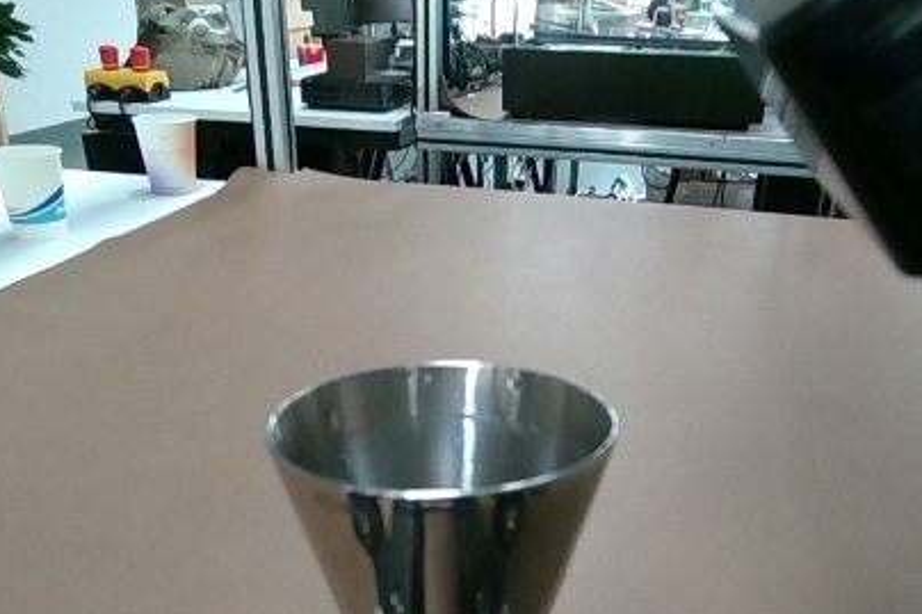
The z-distance from the camera to the jigger seen at (382, 443) is 12.9 centimetres.
The object referred to as the cup seen at (28, 170) is roughly 8.9 centimetres long.
The camera sees the cup seen at (28, 170) at a depth of 88.0 centimetres.
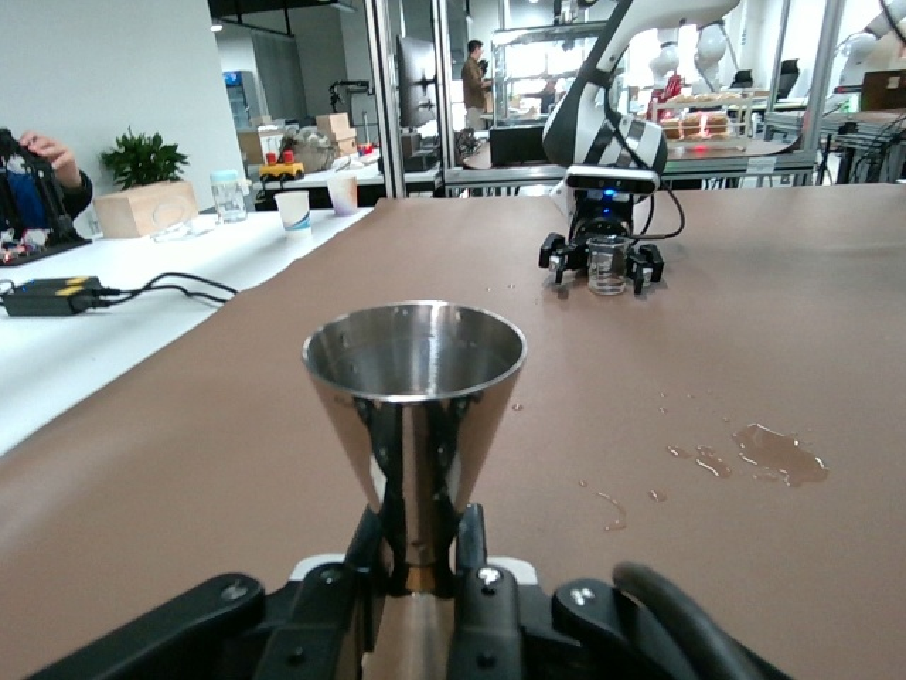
The z-distance from the camera to the cup seen at (609, 248) is 63.8 centimetres.
The camera sees the silver jigger seen at (414, 381) at a depth of 13.3 centimetres.
